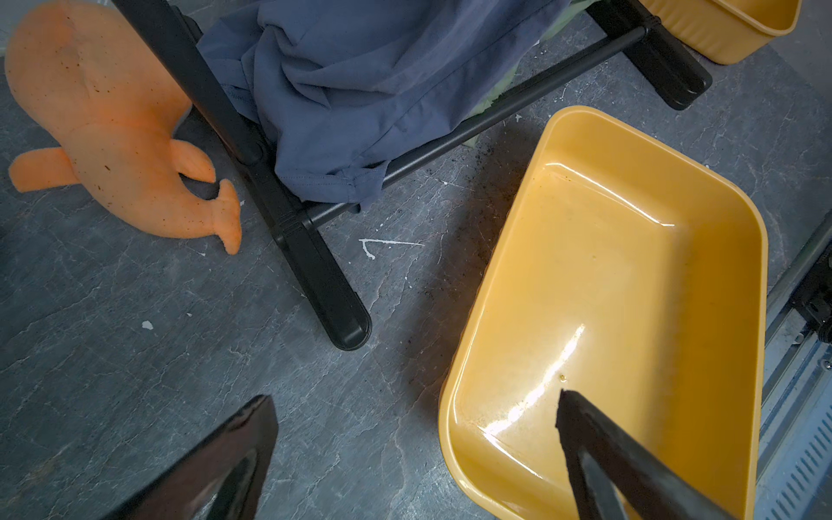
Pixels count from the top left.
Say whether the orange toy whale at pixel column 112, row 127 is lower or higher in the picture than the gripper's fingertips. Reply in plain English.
The orange toy whale at pixel column 112, row 127 is higher in the picture.
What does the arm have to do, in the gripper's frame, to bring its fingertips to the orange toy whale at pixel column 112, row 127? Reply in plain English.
Head 24.4 cm to the left, 6.4 cm up and 18.8 cm forward.
